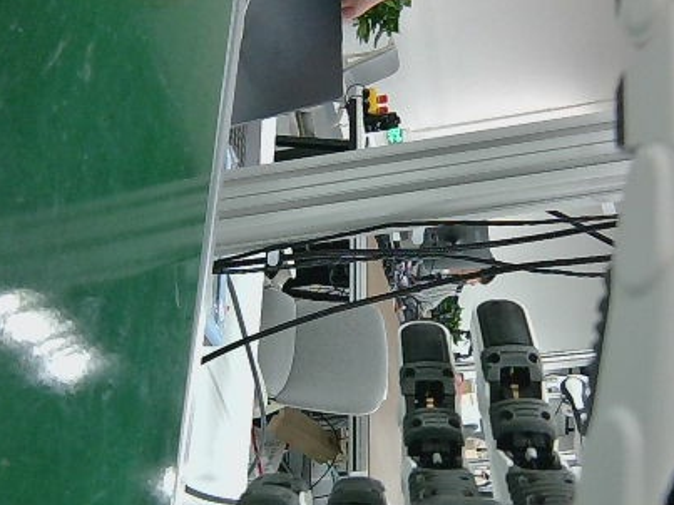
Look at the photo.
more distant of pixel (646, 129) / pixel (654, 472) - Pixel (646, 129)
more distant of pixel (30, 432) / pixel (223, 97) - Pixel (223, 97)
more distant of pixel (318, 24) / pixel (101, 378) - Pixel (318, 24)
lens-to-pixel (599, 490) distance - 6.6 cm
